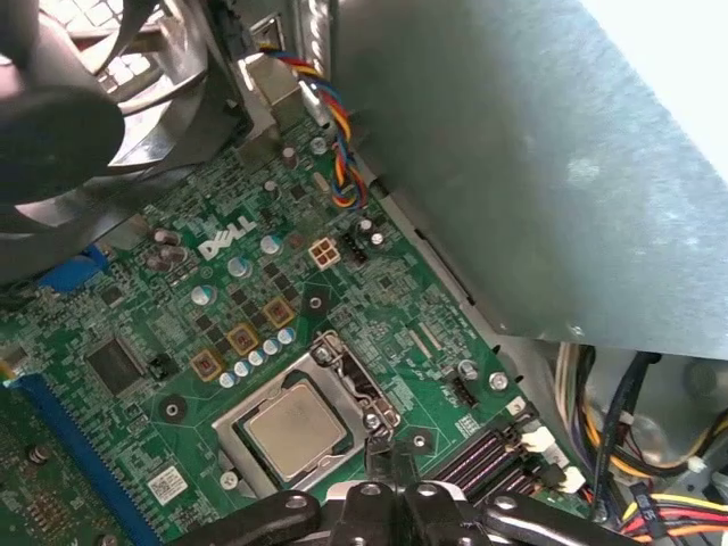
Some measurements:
Straight-line distance, the cpu seen at (294, 430) to the fan seen at (80, 126)? Use cm. Round it.
Answer: 13 cm.
If I'm looking through this camera, how far away is the cpu seen at (294, 430)? Use cm. Round it.
Answer: 18 cm.
which one is more distant the grey power supply box seen at (523, 159) or the green motherboard seen at (375, 296)
Answer: The green motherboard.
How far would I have to move to get from the spot at (672, 406) to the grey power supply box seen at (523, 159) in a straight line? Use cm. Round it.
Answer: 18 cm.
I'd like the distance from the camera to the fan seen at (80, 126). Use cm. Round it.
Answer: 10 cm.
Determine the distance from the spot at (398, 332) to the green motherboard seen at (375, 296). Use cm. Round it.
Answer: 2 cm.
